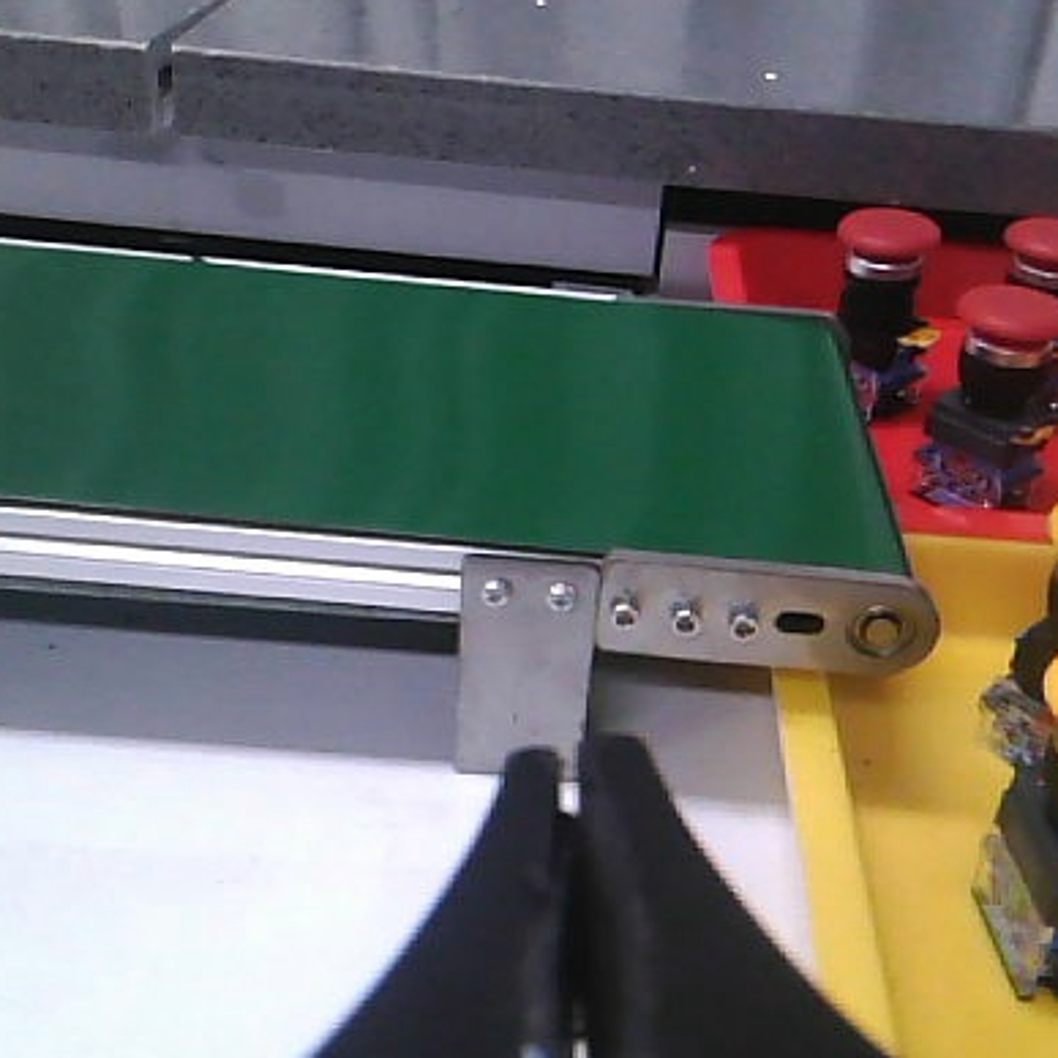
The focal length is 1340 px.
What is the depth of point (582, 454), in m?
0.357
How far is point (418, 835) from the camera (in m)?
0.332
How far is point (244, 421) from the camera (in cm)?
35.8
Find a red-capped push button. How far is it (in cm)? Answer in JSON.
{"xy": [879, 233], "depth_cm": 49.7}
